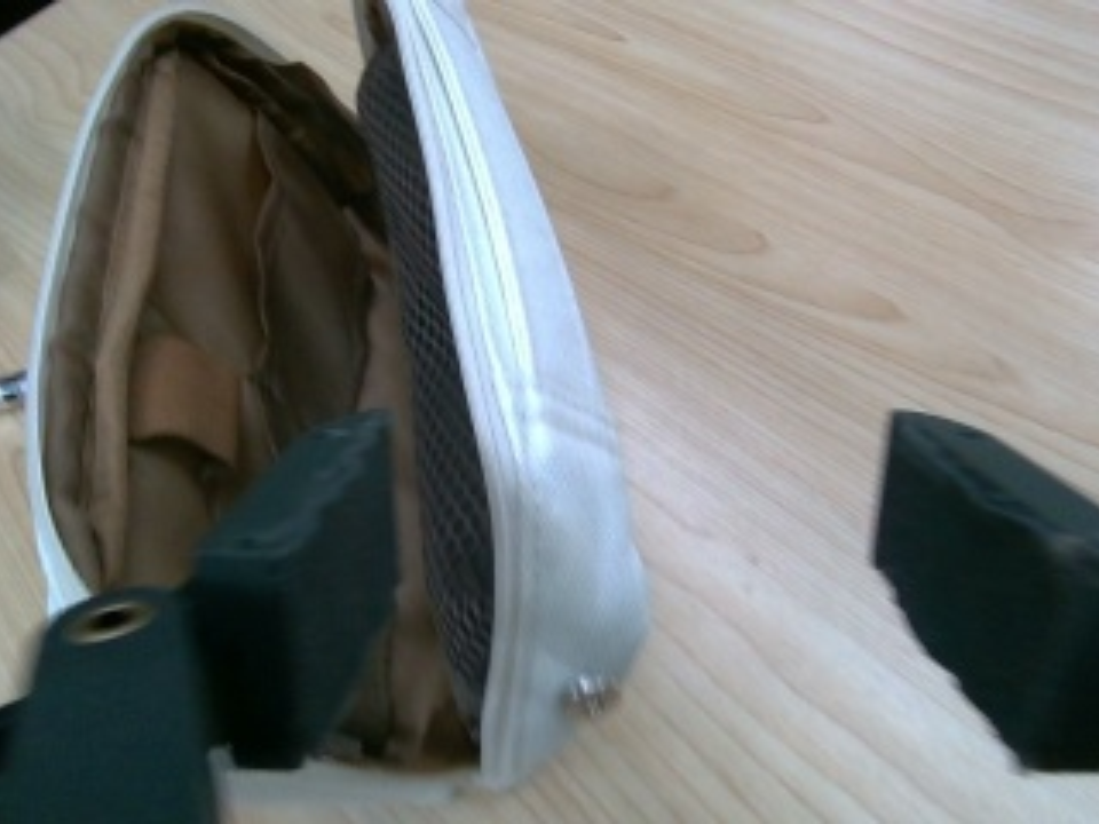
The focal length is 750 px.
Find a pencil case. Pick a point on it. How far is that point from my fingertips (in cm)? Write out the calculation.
Where the fingertips would meet: pixel (634, 455), depth ≈ 11.2 cm
Pencil case: pixel (307, 272), depth ≈ 22.2 cm
Forward = object depth - fingertip depth = 22.2 - 11.2 = 11.0 cm
Right of the fingertips ≈ -8.8 cm
Down from the fingertips ≈ -4.8 cm
Straight-line distance = sqrt(forward^2 + right^2 + down^2) = sqrt(11.0^2 + (-8.8)^2 + (-4.8)^2) = 14.9 cm
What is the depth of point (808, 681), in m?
0.186
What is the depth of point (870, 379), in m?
0.223
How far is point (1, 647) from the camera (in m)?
0.227
